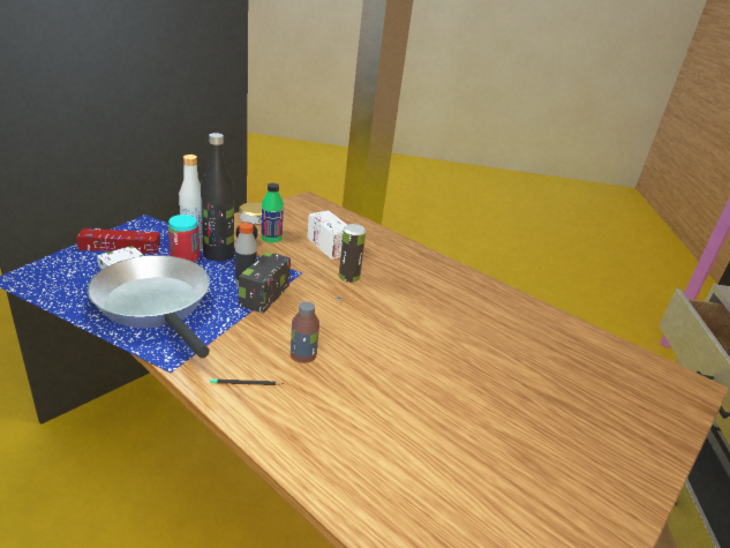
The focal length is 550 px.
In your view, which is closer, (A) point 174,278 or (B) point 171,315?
(B) point 171,315

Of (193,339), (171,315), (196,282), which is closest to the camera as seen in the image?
(193,339)

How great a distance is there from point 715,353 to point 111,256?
140.8 cm

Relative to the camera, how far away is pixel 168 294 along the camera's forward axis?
3.862ft

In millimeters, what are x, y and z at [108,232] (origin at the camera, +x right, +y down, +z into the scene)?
(-624, -101, 1317)

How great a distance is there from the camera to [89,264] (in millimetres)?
1250

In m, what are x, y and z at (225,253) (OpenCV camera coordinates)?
(-0.341, -0.050, 1.327)

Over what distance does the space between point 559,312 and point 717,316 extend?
0.554 m

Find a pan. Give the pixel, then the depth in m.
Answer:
[152,294], 1.170 m

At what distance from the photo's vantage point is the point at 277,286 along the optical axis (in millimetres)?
1199

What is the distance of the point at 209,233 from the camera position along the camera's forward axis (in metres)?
1.294

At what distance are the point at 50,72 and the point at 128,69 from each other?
0.686 ft

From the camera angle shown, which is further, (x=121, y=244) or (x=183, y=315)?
(x=121, y=244)

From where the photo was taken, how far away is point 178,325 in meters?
1.008

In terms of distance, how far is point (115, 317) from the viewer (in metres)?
1.051

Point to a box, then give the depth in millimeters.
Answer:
(118, 240), 1298 millimeters

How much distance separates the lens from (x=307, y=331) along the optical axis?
1.008m

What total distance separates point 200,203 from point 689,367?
1.273 m

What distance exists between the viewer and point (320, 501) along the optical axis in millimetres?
789

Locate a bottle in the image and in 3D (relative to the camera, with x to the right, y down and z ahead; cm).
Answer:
(217, 205), at (-34.2, -15.7, 125.6)
